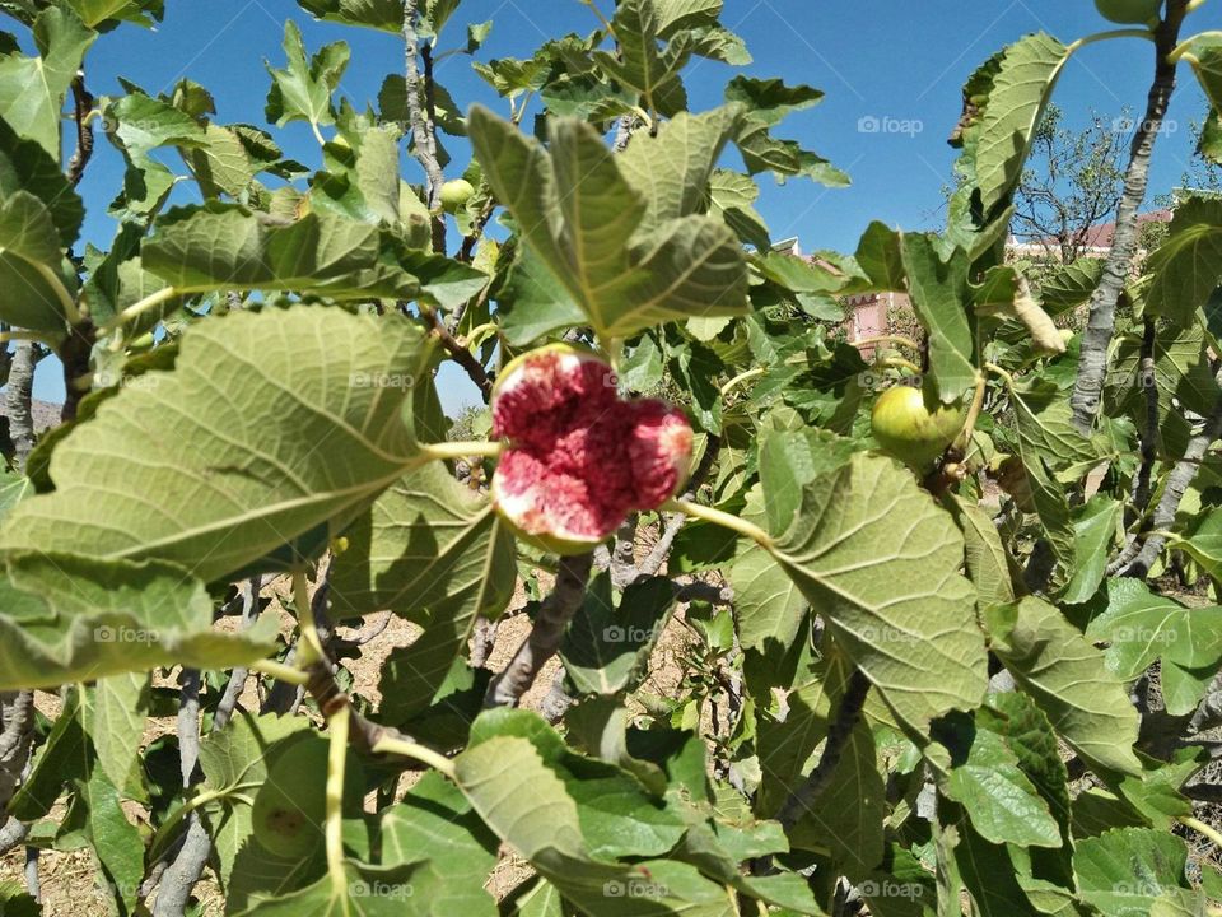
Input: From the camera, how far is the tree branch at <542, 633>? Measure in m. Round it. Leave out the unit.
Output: 0.36
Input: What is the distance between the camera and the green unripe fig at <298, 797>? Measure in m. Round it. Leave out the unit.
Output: 0.31
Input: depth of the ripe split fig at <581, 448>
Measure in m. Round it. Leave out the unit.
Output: 0.31
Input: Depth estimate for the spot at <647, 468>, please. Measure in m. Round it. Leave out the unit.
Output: 0.31
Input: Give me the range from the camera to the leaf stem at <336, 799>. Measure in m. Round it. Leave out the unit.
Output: 0.30
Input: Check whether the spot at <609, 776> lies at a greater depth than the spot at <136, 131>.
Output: no
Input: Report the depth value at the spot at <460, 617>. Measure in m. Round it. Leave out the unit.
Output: 0.38
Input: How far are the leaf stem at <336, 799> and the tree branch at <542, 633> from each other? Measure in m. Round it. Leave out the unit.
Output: 0.09
